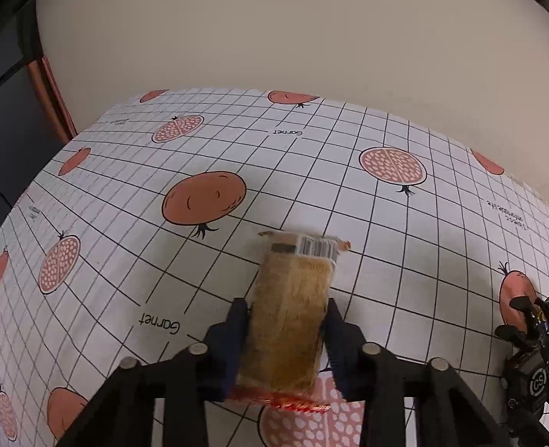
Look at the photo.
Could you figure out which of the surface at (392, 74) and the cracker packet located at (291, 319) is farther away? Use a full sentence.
For the surface at (392, 74) versus the cracker packet located at (291, 319), the deeper object is the surface at (392, 74).

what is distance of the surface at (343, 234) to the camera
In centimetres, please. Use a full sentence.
Relative to the camera, the surface at (343, 234) sits at a depth of 15.6 cm.

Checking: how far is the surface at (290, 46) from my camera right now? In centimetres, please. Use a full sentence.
The depth of the surface at (290, 46) is 27.9 cm.

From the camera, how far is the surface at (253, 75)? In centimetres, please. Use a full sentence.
Along the camera's viewing axis, the surface at (253, 75) is 32.6 cm out.

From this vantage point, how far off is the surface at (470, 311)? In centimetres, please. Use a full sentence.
The camera depth at the surface at (470, 311) is 11.2 cm.

